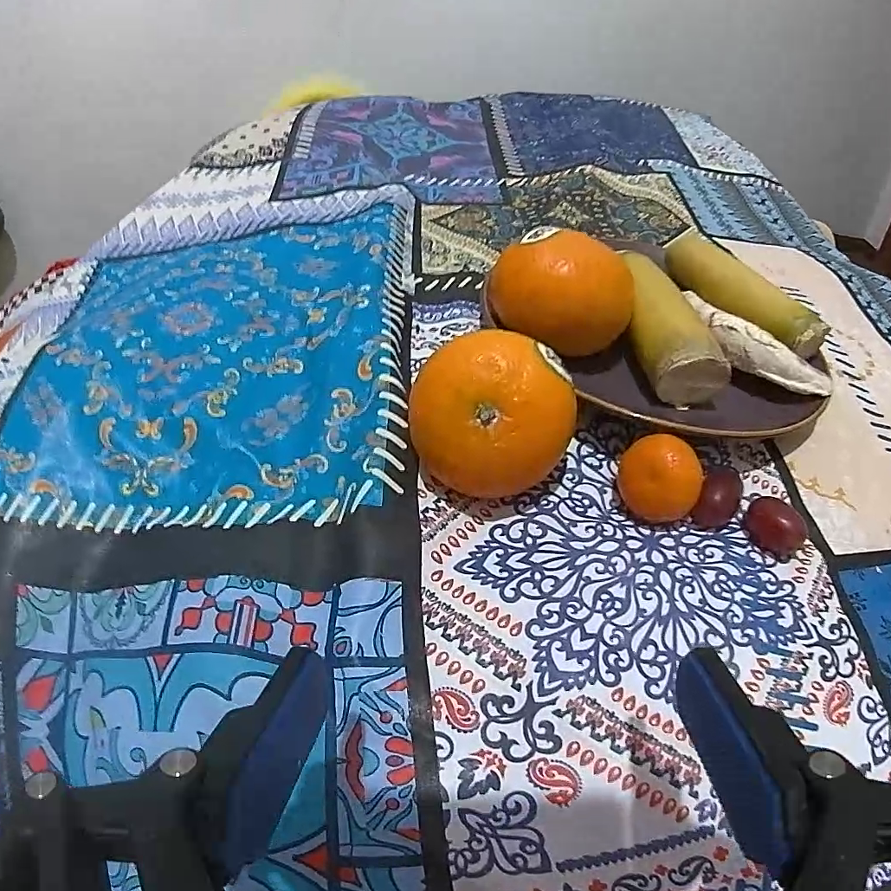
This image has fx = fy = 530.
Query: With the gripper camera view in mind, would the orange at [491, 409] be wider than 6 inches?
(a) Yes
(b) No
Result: (b) No
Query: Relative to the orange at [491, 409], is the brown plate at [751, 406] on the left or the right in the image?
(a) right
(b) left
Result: (a) right
